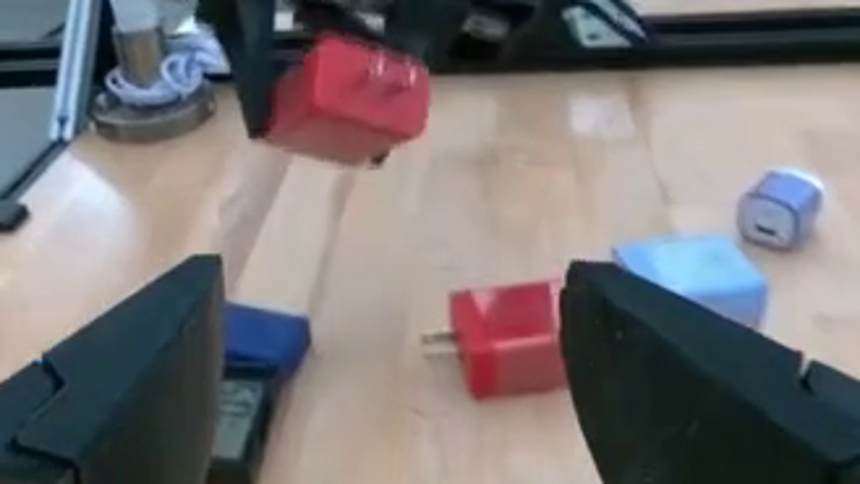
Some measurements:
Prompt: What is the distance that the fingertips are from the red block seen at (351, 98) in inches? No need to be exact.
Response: Around 8 inches

